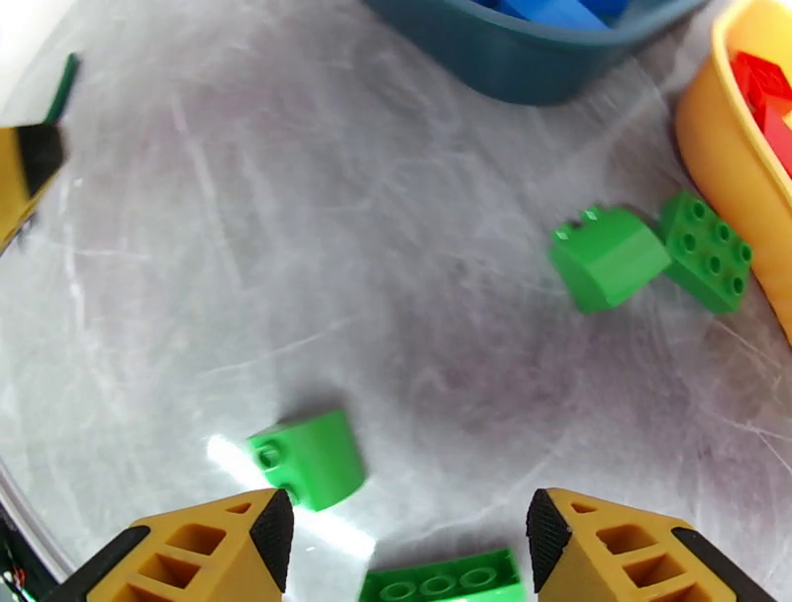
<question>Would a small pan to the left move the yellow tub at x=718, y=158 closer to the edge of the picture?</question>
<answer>yes</answer>
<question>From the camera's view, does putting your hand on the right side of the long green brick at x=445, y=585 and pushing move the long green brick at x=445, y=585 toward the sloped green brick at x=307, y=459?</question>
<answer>yes</answer>
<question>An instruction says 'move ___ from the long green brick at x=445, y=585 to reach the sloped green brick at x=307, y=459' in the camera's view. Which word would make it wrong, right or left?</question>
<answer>right</answer>
